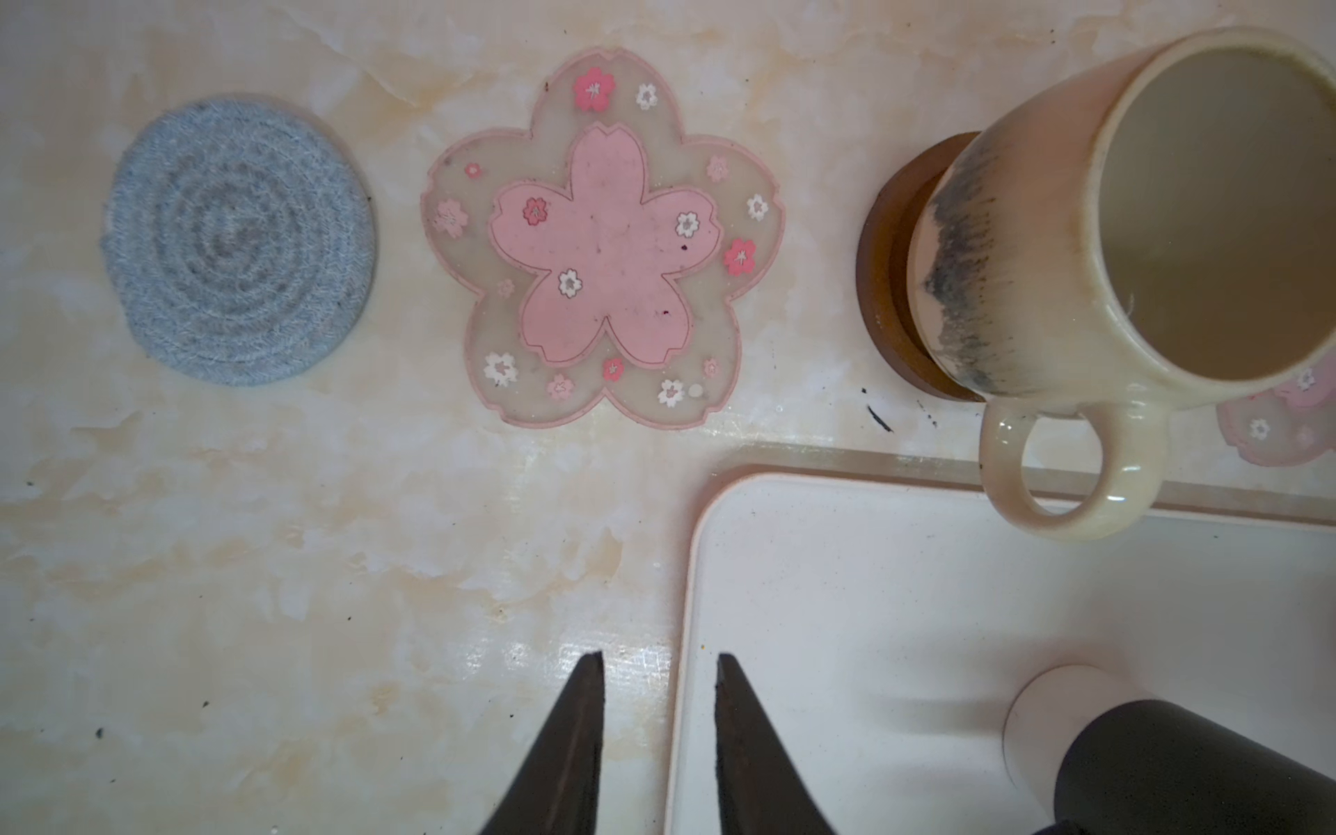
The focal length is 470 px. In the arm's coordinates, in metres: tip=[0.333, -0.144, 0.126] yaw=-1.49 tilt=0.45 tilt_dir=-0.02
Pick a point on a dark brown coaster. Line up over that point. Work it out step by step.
Dark brown coaster: pixel (888, 230)
Where the gripper would land: (641, 525)
Error right in the picture ≈ 0.107 m
Error up in the picture ≈ 0.120 m
Picture right, in the arm's axes = (cos(yaw), sin(yaw)) = (cos(-1.49), sin(-1.49)) = (0.081, -0.997)
Picture up, in the arm's axes = (-sin(yaw), cos(yaw)) = (0.997, 0.081)
Move = error right * picture right + error up * picture up = 0.107 * (0.081, -0.997) + 0.120 * (0.997, 0.081) = (0.128, -0.097) m
Goal = tip + move = (0.333, -0.144) + (0.128, -0.097) = (0.461, -0.241) m
Length of the move = sqrt(0.128^2 + (-0.097)^2) = 0.161 m
Lined up before moving (within 0.02 m)? 0.161 >= 0.02, so no
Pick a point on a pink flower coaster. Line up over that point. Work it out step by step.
Pink flower coaster: pixel (605, 224)
Where the gripper would land: (641, 525)
Error right in the picture ≈ -0.015 m
Error up in the picture ≈ 0.124 m
Picture right, in the arm's axes = (cos(yaw), sin(yaw)) = (cos(-1.49), sin(-1.49)) = (0.081, -0.997)
Picture up, in the arm's axes = (-sin(yaw), cos(yaw)) = (0.997, 0.081)
Move = error right * picture right + error up * picture up = -0.015 * (0.081, -0.997) + 0.124 * (0.997, 0.081) = (0.122, 0.025) m
Goal = tip + move = (0.333, -0.144) + (0.122, 0.025) = (0.455, -0.119) m
Length of the move = sqrt(0.122^2 + 0.025^2) = 0.125 m
Lined up before moving (within 0.02 m)? 0.125 >= 0.02, so no
